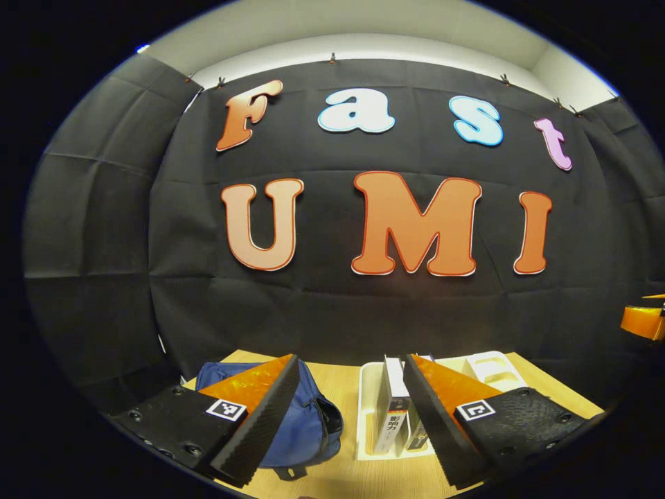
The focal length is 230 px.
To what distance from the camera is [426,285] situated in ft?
1.921

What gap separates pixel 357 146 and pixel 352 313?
0.572 metres

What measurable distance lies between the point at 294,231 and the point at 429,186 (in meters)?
0.413

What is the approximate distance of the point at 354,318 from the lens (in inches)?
25.98

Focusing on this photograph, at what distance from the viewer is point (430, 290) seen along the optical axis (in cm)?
58.4

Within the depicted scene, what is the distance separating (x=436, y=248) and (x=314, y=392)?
53.9 cm

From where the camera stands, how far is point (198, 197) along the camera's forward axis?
717 millimetres

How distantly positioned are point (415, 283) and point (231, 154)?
0.786 metres

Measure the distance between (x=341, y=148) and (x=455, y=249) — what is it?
46.2cm

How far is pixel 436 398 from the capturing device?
72 mm

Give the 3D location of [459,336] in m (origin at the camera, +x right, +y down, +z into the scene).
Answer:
(0.402, 0.318, 0.574)

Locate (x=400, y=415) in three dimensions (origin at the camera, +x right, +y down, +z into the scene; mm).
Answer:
(101, 302, 247)

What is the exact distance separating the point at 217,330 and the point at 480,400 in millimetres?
930

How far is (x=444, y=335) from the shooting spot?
589 mm

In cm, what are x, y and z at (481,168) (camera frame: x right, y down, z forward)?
(41.5, -26.5, 48.2)

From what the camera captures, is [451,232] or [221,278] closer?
[451,232]

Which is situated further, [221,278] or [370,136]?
[221,278]

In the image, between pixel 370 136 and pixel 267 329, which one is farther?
pixel 267 329

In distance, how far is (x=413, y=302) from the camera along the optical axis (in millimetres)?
606

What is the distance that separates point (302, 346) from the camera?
2.338 ft

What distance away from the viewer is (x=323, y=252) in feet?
2.121
